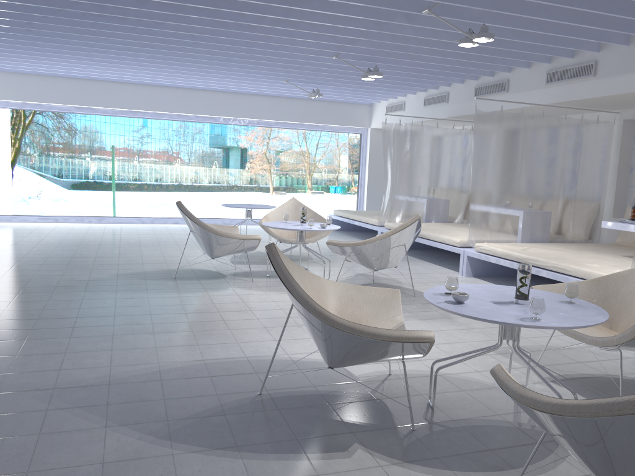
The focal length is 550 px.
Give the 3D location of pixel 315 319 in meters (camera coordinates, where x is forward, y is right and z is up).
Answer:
(2.32, -0.01, -0.34)

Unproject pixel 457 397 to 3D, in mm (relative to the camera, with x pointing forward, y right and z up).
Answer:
(2791, 710, -811)

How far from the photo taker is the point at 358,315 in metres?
2.97

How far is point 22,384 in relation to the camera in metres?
2.70

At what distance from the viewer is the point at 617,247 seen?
624 centimetres

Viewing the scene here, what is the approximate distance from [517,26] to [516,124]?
150 cm

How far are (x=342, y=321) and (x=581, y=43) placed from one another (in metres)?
4.80

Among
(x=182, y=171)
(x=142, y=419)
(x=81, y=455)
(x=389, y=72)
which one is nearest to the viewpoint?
(x=81, y=455)

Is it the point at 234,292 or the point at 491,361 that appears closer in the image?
the point at 491,361

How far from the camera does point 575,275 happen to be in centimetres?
469

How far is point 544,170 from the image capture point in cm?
642

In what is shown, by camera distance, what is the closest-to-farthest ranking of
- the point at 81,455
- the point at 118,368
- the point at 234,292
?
the point at 81,455 → the point at 118,368 → the point at 234,292

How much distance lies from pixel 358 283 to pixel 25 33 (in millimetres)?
4601

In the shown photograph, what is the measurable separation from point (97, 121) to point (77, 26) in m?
5.69

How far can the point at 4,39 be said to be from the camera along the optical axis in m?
6.65

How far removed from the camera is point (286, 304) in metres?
4.56

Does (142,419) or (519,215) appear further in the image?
(519,215)

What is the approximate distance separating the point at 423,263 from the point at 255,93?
502 centimetres

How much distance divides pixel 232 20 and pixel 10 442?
4120 mm

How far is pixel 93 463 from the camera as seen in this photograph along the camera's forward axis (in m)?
2.03

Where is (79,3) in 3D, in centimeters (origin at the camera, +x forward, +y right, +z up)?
(501, -217, 214)

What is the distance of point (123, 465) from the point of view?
79.8 inches

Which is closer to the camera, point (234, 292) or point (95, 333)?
point (95, 333)
